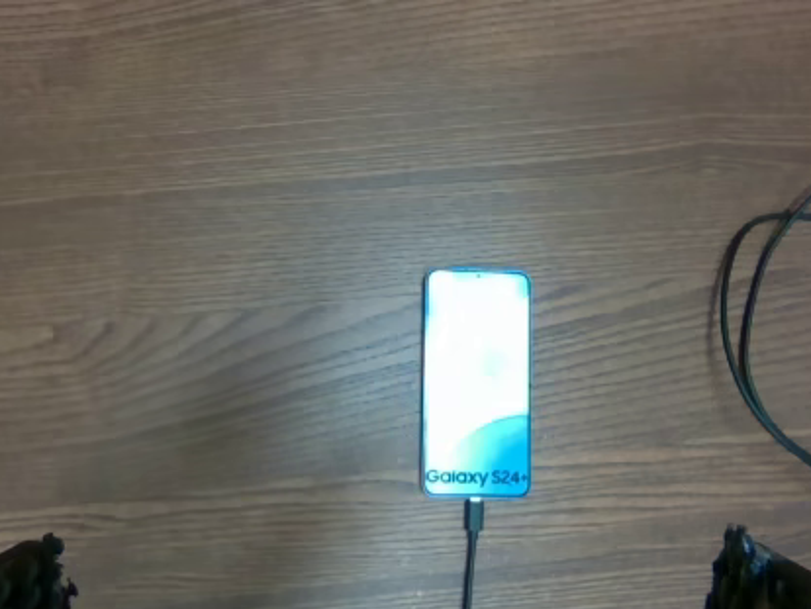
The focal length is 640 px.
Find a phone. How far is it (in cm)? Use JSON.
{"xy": [477, 300], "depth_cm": 44.9}
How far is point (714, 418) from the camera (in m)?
0.461
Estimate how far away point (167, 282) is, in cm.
44.5
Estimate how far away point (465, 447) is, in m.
0.439
